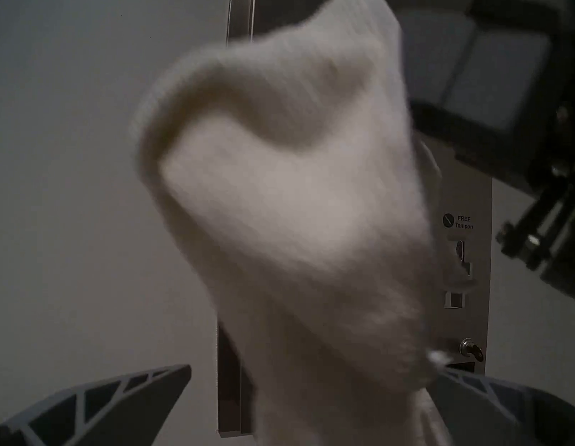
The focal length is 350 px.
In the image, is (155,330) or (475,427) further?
(155,330)

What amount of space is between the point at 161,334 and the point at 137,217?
0.400 feet

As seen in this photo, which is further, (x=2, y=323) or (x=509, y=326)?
(x=509, y=326)

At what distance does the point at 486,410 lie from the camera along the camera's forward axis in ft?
0.235

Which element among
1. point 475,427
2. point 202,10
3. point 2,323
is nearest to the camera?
point 475,427

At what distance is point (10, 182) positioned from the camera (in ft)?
1.076

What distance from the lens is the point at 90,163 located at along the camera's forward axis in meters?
0.348

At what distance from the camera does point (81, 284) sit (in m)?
0.335

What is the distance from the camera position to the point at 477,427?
7.4cm

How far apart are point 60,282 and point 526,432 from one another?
0.388 metres

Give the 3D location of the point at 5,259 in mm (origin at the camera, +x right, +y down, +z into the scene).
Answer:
(-283, 30, 320)

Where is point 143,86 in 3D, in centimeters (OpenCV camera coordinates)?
(-14.9, -14.5, 36.7)

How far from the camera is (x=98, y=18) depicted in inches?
14.26

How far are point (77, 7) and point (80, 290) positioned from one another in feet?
1.004

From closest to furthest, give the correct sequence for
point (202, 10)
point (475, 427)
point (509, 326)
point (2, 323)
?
point (475, 427) → point (2, 323) → point (202, 10) → point (509, 326)

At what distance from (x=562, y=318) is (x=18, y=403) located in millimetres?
743

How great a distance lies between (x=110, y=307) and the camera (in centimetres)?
33.9

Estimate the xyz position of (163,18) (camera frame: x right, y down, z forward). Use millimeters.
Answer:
(-135, -225, 378)

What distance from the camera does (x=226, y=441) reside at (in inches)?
13.67

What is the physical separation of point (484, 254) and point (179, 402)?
0.391 m

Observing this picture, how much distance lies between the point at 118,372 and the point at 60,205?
0.179 m

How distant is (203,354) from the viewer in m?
0.354

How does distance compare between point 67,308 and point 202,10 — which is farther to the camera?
point 202,10
